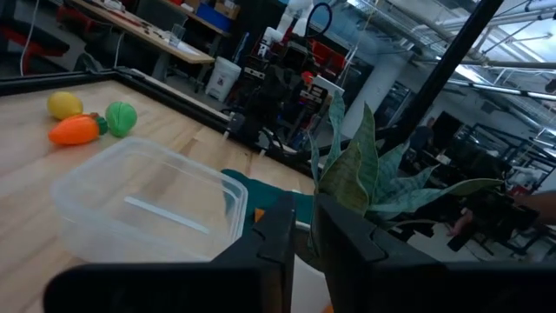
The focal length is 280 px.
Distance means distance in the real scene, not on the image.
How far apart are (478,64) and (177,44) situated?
4486mm

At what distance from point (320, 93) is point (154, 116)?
36.6cm

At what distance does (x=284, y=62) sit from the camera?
0.605 m

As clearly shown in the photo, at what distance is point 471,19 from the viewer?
2.141ft

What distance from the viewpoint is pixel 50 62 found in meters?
2.464

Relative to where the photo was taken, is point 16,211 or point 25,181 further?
point 25,181

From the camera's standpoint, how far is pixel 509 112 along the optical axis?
14.217ft

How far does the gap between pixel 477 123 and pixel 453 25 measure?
1.583 metres

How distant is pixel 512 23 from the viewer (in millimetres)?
3535

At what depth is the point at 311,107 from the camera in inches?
23.72

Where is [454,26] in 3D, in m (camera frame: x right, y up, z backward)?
(2.542, 1.926, -4.048)

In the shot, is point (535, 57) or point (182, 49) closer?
point (182, 49)

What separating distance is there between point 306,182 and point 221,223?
38.0 centimetres

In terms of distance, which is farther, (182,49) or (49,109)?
(182,49)

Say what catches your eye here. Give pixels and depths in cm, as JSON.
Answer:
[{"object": "tupperware", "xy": [148, 203], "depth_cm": 36.7}]

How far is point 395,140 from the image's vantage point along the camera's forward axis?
2.519 feet

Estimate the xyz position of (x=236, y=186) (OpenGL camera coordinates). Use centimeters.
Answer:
(-5.9, -3.8, -38.5)

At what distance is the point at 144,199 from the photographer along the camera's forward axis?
14.61 inches
